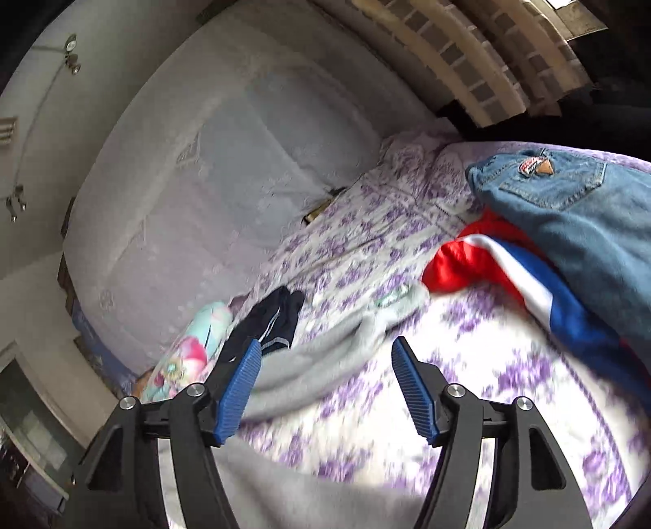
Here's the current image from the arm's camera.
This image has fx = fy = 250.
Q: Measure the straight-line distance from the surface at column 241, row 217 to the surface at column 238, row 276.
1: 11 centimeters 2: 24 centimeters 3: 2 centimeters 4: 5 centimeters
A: 2
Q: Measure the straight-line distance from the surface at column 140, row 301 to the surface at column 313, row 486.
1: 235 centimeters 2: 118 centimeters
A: 2
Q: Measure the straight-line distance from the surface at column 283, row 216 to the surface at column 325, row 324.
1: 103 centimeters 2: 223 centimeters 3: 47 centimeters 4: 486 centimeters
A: 3
